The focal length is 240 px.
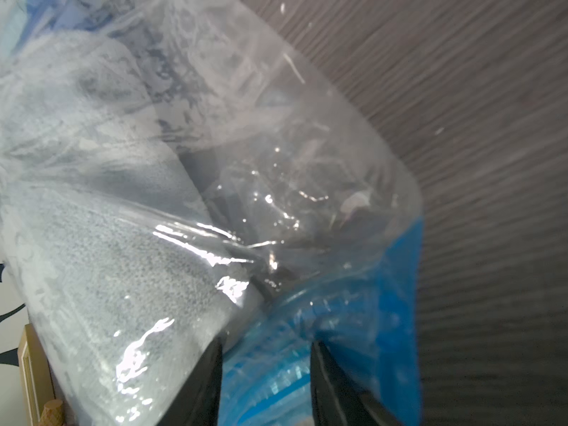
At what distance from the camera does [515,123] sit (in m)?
0.062

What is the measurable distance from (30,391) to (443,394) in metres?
0.644

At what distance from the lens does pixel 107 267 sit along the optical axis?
88mm

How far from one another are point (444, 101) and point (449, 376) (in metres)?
0.075

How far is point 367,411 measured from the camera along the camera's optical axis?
6.8 centimetres

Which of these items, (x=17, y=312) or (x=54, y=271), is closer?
(x=54, y=271)

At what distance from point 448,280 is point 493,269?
0.035ft

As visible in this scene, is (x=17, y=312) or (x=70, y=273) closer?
(x=70, y=273)

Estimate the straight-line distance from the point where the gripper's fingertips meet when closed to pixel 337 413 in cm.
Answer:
2.9

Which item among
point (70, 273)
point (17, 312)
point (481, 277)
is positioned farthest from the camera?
point (17, 312)

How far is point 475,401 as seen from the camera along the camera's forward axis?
0.071 metres

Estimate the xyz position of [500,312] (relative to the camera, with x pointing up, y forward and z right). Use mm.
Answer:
(-25, 67, 57)

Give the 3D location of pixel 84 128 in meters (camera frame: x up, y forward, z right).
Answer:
(0.030, 0.086, -0.076)

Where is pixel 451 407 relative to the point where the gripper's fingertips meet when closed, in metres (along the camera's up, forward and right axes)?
(-0.003, -0.020, 0.051)

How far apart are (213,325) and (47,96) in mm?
112

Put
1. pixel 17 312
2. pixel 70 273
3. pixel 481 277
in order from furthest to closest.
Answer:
pixel 17 312, pixel 70 273, pixel 481 277

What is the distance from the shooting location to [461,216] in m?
0.069

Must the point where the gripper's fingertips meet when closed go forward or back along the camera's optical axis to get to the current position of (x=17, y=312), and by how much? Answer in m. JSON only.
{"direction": "forward", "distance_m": 0.429}

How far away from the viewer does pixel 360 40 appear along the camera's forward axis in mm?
80

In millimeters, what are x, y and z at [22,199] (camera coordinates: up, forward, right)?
(5, 91, -108)

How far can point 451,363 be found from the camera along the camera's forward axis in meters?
0.074

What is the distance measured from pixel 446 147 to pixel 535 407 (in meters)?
0.066

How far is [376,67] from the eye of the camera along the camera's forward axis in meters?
0.078

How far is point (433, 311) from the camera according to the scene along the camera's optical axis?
7.6 cm

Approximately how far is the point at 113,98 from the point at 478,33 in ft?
0.382

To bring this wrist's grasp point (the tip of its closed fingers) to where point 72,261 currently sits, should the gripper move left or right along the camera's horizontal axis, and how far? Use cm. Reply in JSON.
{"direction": "left", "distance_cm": 8.2}

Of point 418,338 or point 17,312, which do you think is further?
point 17,312
